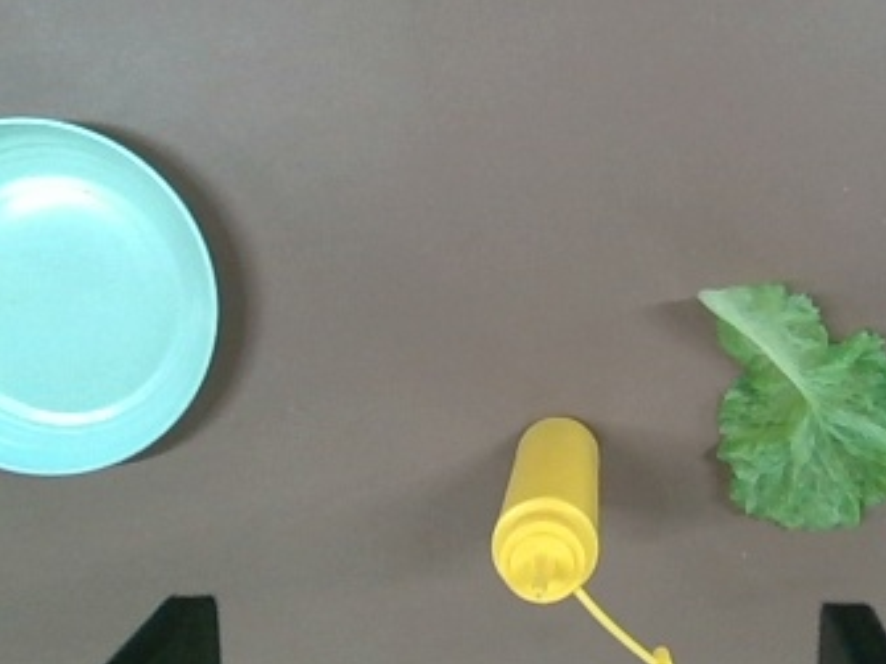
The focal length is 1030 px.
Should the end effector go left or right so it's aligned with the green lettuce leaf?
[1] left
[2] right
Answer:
[2]
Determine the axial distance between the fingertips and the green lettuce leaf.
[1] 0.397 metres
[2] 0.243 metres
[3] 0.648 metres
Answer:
[1]
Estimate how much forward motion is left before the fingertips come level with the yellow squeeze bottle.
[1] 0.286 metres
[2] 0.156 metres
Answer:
[1]
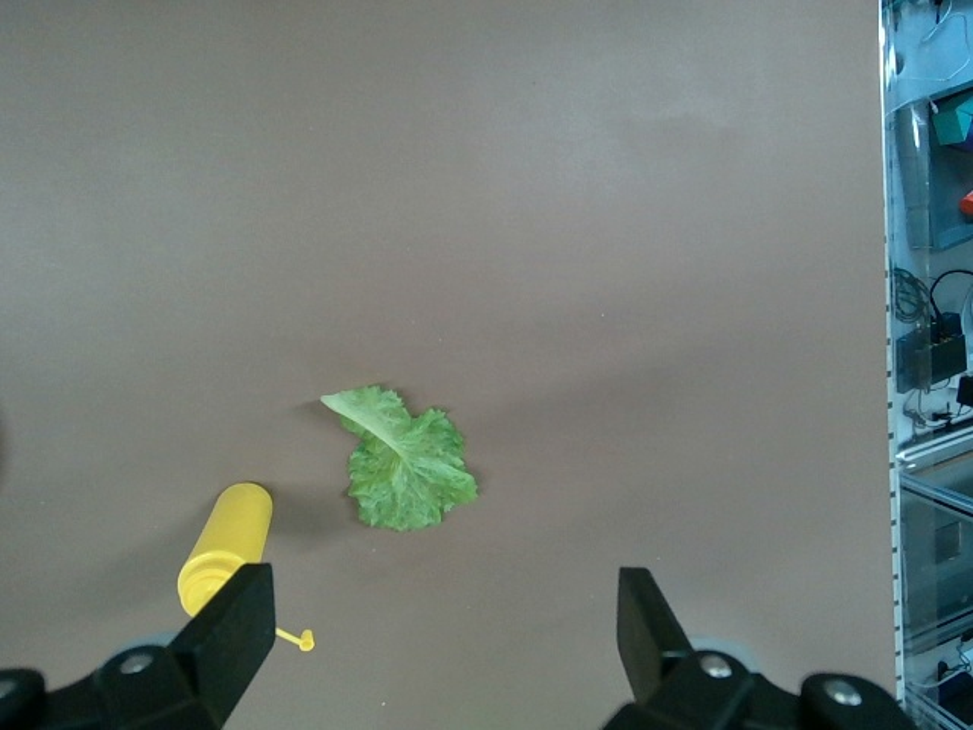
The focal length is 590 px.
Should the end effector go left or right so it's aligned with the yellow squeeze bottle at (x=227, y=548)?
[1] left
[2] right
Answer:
[1]
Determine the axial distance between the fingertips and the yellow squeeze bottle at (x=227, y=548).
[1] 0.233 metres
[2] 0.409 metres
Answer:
[1]
